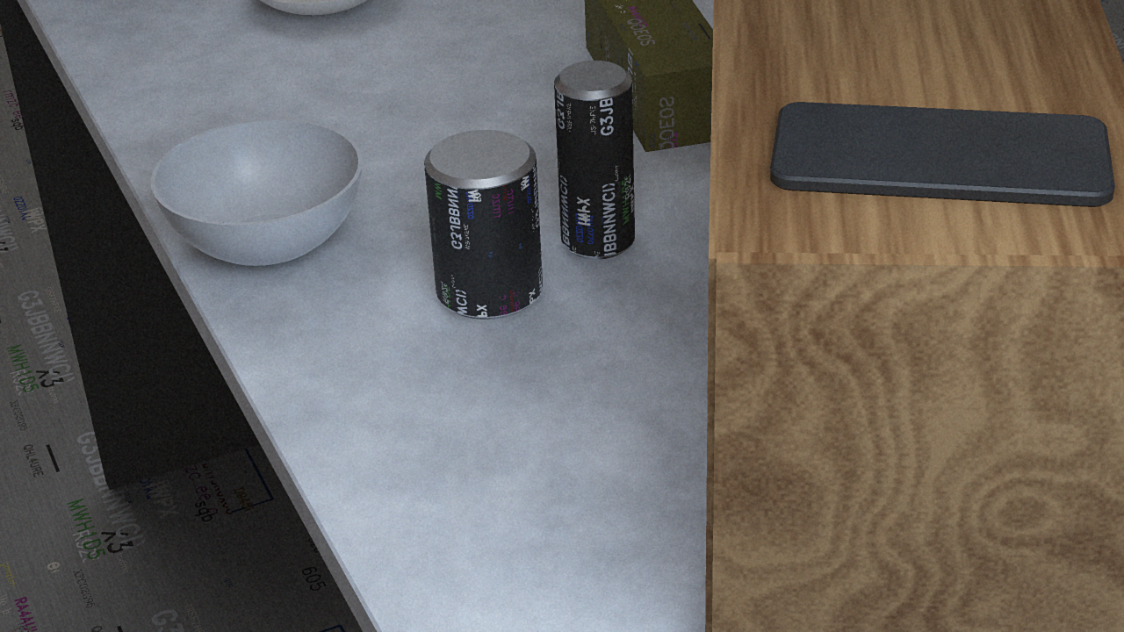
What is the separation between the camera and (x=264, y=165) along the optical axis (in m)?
1.386

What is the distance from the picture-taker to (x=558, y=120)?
4.145ft

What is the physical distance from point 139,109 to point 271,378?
1.350ft

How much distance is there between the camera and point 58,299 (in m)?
2.561

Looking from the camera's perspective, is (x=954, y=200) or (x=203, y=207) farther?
(x=203, y=207)

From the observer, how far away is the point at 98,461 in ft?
7.427

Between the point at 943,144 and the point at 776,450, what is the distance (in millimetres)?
169

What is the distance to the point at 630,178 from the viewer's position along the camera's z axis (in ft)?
4.226

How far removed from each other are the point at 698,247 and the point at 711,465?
1.426ft

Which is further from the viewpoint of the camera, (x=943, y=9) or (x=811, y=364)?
(x=943, y=9)

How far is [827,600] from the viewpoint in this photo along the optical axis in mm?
944

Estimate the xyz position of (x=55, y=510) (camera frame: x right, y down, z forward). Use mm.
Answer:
(-598, 230, 2190)

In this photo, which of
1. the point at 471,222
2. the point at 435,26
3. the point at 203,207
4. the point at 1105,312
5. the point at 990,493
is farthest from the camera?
the point at 435,26

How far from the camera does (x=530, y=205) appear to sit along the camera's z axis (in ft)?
4.017

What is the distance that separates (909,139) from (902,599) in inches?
9.18

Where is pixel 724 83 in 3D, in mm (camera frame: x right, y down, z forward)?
(86, -122, 974)

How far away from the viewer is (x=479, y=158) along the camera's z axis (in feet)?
3.995
